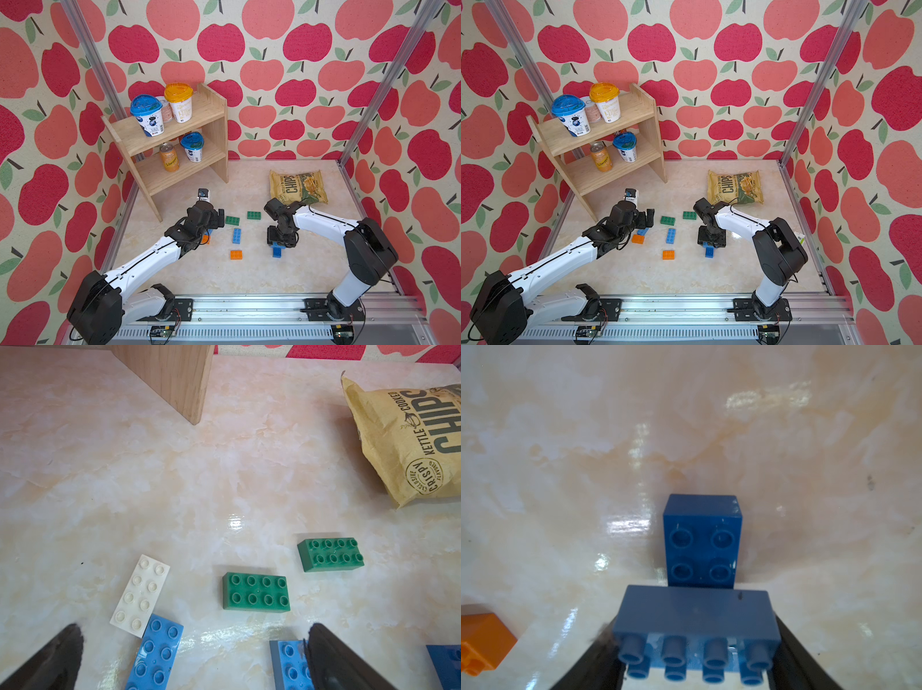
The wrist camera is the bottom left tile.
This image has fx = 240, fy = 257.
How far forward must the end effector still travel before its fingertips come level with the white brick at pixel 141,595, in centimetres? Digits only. 9.8
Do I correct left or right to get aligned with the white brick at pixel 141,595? left
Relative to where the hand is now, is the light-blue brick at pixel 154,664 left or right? left
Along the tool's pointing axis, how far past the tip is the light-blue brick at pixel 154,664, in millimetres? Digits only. 56
